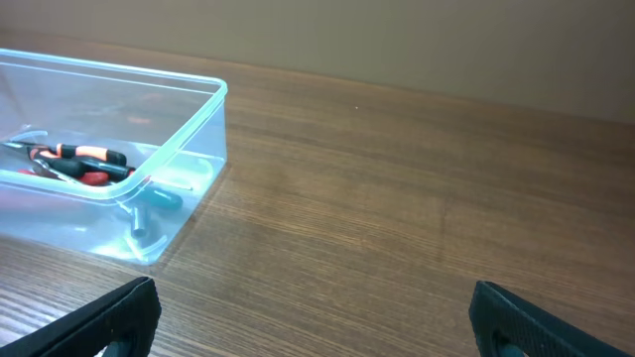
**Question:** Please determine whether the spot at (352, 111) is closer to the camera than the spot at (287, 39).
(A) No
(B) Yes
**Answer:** (B)

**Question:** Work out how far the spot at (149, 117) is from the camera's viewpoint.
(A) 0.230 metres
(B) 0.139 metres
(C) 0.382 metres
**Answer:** (C)

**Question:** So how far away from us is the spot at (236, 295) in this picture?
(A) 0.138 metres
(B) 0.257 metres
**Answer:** (B)

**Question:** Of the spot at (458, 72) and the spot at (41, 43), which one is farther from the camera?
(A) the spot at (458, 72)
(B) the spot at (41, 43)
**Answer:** (B)

